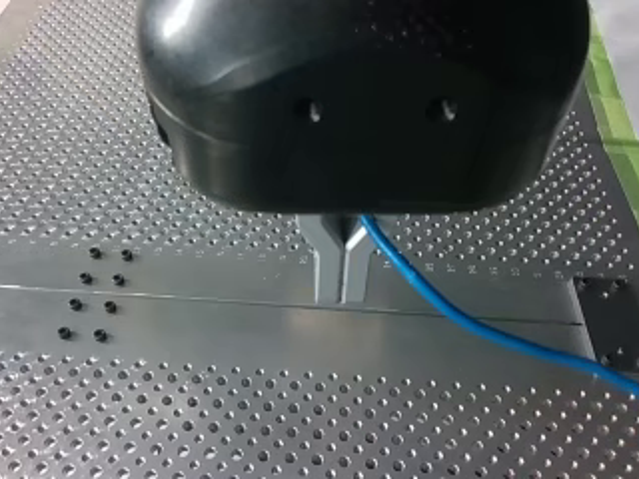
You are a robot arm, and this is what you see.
What distance separates the point at 634,340 from the camera?
A. 35.6 centimetres B. 53.0 centimetres
Answer:
B.
How far into the scene is the point at 246,242, counting from the camera?
A. 33.4 centimetres B. 58.8 centimetres
Answer:
B.
Q: distance between the point at 100,456 and the point at 382,400?
A. 66.8 centimetres B. 21.8 centimetres C. 31.7 centimetres D. 46.0 centimetres
Answer:
B.
Please estimate how far the point at 622,188 lies from the point at 124,326.
A. 52.9 centimetres B. 148.1 centimetres C. 88.5 centimetres
Answer:
A.
I want to know how far the point at 382,400 is from the camera.
A. 127.6 centimetres B. 29.7 centimetres C. 48.3 centimetres D. 78.5 centimetres
Answer:
C.
